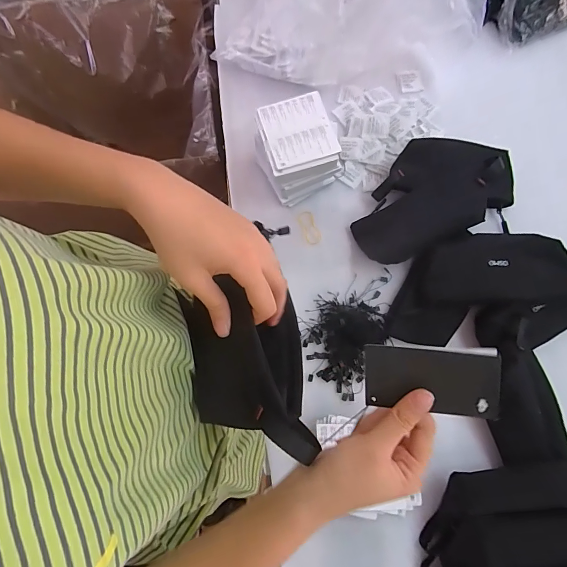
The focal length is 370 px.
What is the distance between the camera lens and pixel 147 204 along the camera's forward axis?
0.818 ft

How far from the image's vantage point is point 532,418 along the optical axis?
461 millimetres

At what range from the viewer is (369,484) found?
25.9 cm

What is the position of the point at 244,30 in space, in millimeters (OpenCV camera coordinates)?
(-67, -432, 628)

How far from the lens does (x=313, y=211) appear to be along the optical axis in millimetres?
581

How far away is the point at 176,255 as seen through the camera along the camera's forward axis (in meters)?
0.26

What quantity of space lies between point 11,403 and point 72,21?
1.10m

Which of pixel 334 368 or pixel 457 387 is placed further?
pixel 334 368

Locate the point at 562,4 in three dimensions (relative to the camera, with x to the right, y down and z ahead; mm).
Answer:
(467, -467, 615)

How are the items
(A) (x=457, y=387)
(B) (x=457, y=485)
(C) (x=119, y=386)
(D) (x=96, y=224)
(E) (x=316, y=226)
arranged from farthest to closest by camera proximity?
1. (E) (x=316, y=226)
2. (B) (x=457, y=485)
3. (D) (x=96, y=224)
4. (A) (x=457, y=387)
5. (C) (x=119, y=386)

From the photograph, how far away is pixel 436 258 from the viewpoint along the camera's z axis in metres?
0.52

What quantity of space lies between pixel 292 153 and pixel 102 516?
1.431 feet

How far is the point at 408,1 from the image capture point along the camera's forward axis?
0.51 meters

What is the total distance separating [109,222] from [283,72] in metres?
0.40

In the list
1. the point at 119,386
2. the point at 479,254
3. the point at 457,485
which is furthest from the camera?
the point at 479,254

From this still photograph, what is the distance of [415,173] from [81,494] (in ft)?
1.76

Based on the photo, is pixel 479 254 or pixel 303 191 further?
pixel 303 191

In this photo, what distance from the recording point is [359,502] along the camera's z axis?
26.4 centimetres

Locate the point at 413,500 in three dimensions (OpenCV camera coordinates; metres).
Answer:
(0.163, 0.270, 0.459)

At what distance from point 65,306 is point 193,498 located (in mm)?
236

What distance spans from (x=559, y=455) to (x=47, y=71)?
139.4 centimetres

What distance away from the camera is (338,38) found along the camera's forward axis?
541 millimetres
